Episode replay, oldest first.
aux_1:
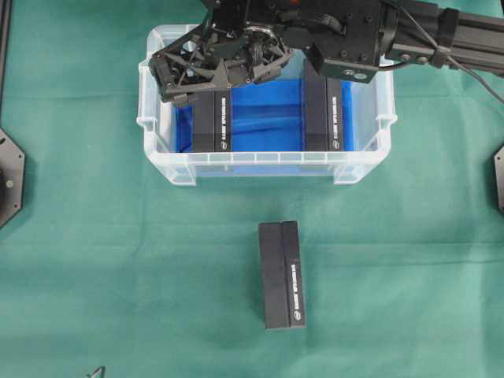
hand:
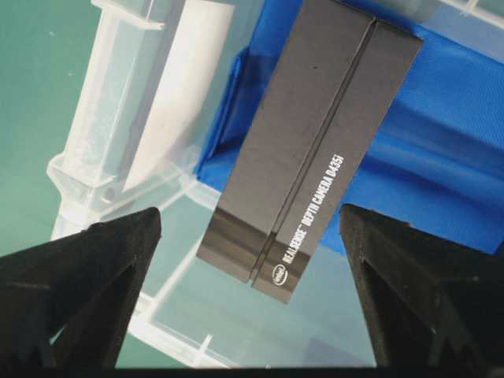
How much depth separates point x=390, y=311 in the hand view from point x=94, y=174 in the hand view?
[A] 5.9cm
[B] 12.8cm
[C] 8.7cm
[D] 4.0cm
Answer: [C] 8.7cm
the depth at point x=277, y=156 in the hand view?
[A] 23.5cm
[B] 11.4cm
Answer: [A] 23.5cm
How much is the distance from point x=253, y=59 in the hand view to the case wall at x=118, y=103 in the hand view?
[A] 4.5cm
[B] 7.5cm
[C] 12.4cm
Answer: [C] 12.4cm
